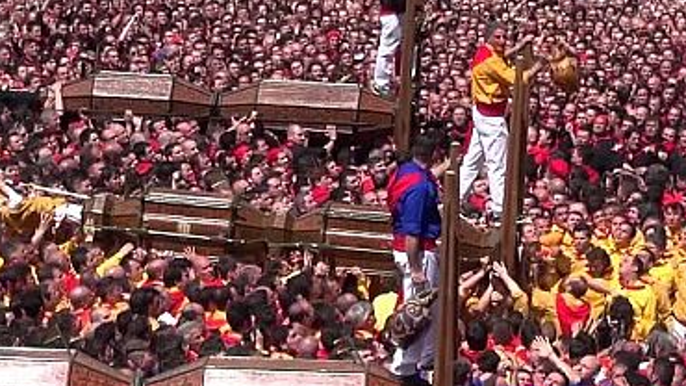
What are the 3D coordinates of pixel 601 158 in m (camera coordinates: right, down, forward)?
(2.30, -0.30, 20.91)

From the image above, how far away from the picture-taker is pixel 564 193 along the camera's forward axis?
747 inches

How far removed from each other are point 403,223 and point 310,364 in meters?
1.46

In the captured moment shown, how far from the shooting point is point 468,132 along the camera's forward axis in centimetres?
2084

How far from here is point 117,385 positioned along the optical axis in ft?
45.1

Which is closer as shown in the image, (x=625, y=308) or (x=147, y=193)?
(x=625, y=308)

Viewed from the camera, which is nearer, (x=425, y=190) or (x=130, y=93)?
(x=425, y=190)

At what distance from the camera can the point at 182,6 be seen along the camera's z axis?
93.6 ft

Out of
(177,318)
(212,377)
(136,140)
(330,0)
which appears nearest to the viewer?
(212,377)

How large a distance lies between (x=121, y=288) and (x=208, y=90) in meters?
6.76

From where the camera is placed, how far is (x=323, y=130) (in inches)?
870

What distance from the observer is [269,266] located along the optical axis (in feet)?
58.1

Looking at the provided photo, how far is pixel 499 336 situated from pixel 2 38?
13001 mm

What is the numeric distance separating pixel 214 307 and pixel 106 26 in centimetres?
1201

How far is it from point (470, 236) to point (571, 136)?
4746 millimetres

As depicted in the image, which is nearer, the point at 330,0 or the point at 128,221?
the point at 128,221

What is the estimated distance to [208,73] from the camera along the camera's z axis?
80.3 feet

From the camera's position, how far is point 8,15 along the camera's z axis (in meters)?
28.6

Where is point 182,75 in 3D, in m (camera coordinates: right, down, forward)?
(-1.69, -1.24, 24.85)

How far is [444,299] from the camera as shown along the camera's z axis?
1302cm

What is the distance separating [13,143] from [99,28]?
5974 mm

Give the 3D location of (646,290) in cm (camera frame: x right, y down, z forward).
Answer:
(207, 67, 1612)

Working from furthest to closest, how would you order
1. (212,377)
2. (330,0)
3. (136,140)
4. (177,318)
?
(330,0), (136,140), (177,318), (212,377)
